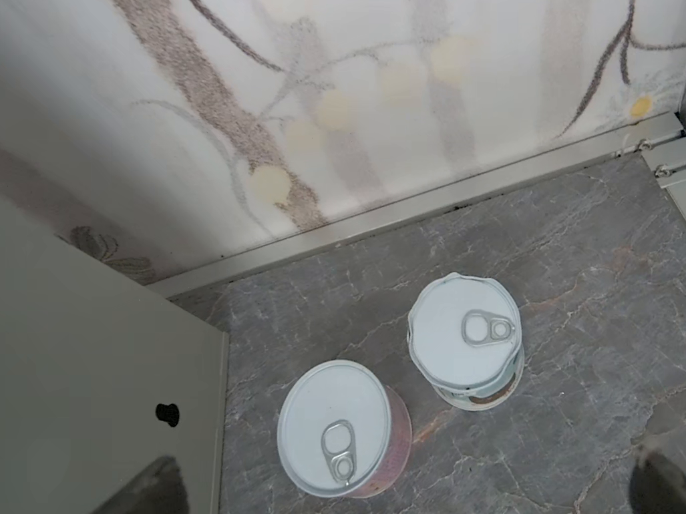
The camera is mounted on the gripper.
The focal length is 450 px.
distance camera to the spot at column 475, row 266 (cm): 37
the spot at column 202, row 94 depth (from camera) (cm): 35
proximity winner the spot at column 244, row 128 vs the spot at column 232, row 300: spot at column 244, row 128
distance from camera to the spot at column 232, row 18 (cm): 30
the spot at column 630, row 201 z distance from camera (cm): 34
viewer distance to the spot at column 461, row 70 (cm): 34
